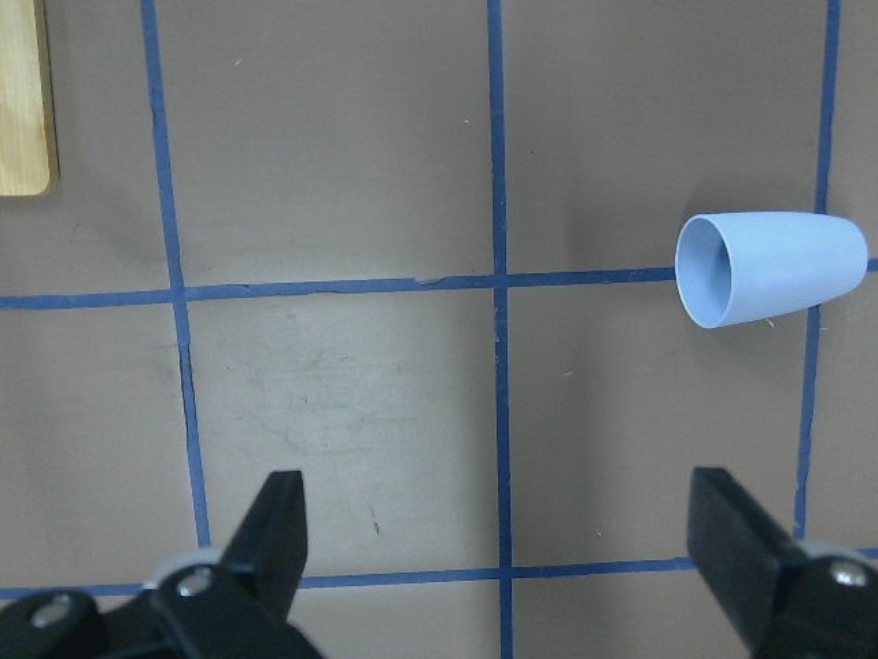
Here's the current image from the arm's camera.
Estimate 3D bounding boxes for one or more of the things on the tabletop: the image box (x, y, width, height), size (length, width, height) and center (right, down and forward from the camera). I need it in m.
- light blue cup: [675, 211, 193, 117]; [0.112, 0.075, 0.078]; [0.228, -0.043, 0.439] m

